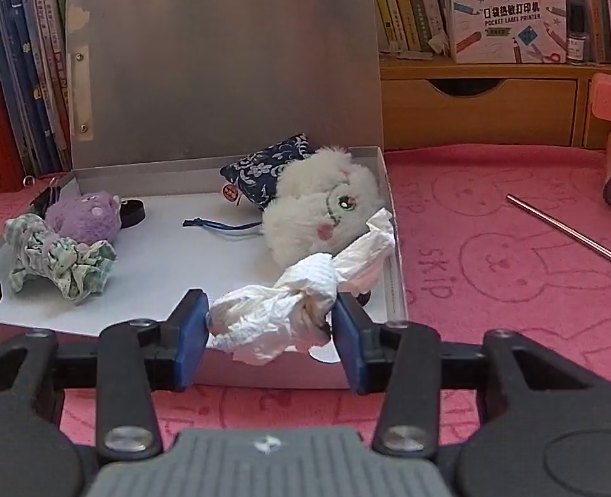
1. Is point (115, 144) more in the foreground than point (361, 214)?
No
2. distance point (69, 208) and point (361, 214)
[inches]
9.0
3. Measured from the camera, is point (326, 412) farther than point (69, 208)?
No
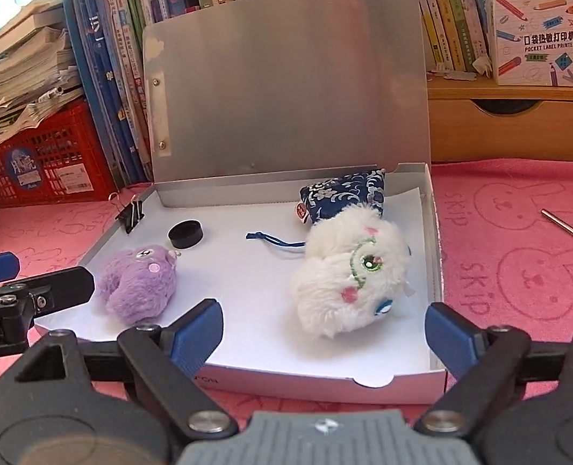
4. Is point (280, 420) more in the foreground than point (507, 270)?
Yes
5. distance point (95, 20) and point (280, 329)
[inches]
15.8
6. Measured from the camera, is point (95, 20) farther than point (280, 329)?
Yes
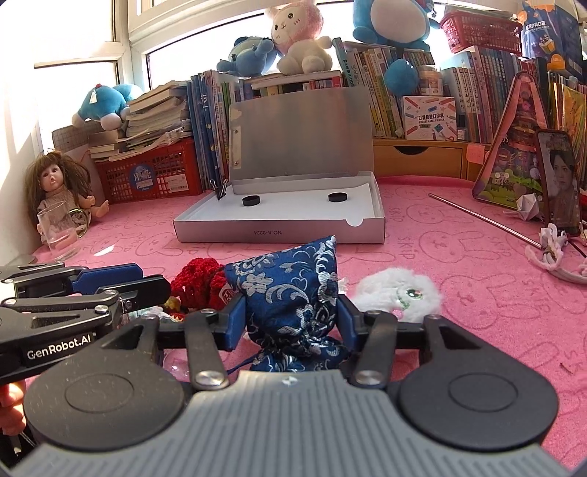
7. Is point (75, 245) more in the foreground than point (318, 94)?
Yes
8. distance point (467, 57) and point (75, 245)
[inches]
34.9
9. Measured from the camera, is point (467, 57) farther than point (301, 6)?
No
